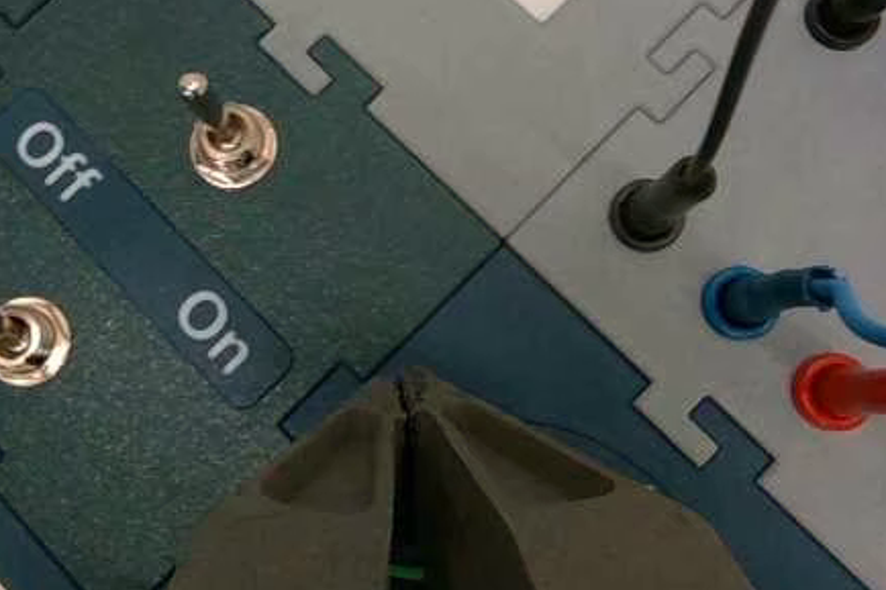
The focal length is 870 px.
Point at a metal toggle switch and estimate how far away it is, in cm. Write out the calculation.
Position in the image: (25, 339)
Opposite edges: (1, 379), (8, 300)
Span in pixels = √((8 − 1)² + (379 − 300)²) = 79 px
True span ≈ 1.5 cm
Depth = focal length × true span ÷ span in pixels = 870 × 1.5 ÷ 79 = 16.5 cm
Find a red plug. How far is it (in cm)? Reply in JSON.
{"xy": [878, 388], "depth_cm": 13.5}
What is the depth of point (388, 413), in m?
0.116
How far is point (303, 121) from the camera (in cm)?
16.8
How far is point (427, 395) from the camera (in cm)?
12.6
